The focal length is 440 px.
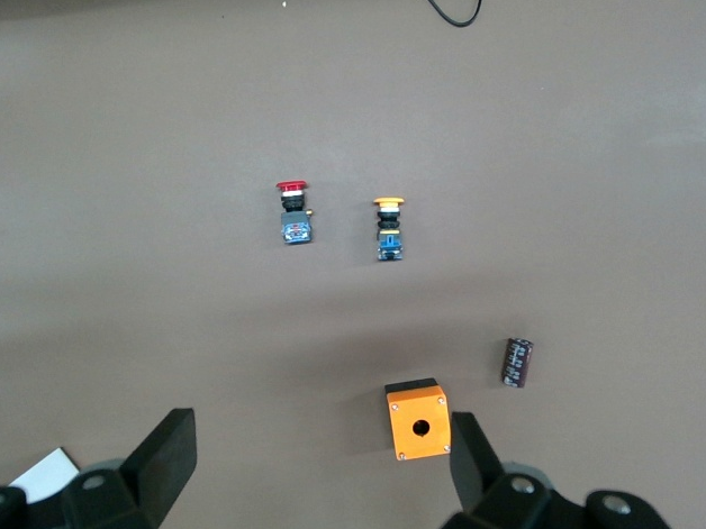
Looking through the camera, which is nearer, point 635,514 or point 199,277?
point 635,514

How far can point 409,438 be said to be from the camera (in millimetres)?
546

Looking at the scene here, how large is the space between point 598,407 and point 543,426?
8.3 centimetres

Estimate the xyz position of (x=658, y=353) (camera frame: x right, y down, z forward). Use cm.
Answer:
(43.1, 12.5, 60.5)

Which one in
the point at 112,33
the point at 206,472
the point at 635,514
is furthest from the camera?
the point at 206,472

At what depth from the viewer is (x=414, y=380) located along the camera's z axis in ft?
1.975

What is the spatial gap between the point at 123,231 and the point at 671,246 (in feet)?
2.439

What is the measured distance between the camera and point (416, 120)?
56.8cm

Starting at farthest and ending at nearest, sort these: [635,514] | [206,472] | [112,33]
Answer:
[206,472], [112,33], [635,514]

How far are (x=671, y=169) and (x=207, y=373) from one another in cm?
69.0

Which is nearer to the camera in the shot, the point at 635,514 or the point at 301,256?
the point at 635,514

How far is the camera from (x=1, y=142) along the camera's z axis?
1.836 feet

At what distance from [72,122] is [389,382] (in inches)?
21.28

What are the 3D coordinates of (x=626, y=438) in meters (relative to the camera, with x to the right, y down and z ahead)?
(0.393, 0.251, 0.616)

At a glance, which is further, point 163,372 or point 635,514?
point 163,372

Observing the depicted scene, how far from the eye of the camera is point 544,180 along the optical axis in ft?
1.899

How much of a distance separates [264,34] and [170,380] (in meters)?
0.476

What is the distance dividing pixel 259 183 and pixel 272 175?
0.067ft

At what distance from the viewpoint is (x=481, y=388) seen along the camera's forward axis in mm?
605

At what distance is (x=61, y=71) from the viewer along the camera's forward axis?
1.812 feet

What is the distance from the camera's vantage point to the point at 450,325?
0.595m

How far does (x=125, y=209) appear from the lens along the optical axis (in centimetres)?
57.1

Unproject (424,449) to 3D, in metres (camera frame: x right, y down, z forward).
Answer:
(0.090, 0.235, 0.548)
